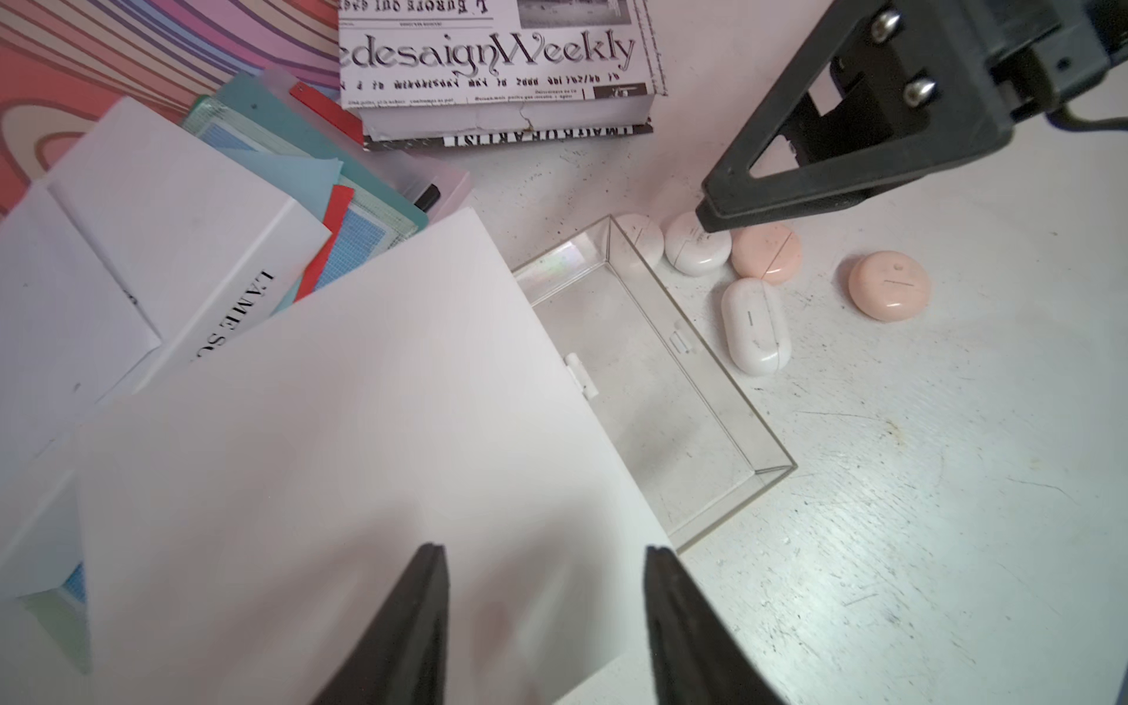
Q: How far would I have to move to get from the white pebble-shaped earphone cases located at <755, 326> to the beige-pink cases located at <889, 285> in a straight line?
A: 3.9 in
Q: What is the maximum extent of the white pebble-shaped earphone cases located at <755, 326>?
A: 2.6 in
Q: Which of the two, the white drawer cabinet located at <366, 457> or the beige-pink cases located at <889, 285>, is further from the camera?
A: the beige-pink cases
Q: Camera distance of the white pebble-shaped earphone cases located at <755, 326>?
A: 10.5 in
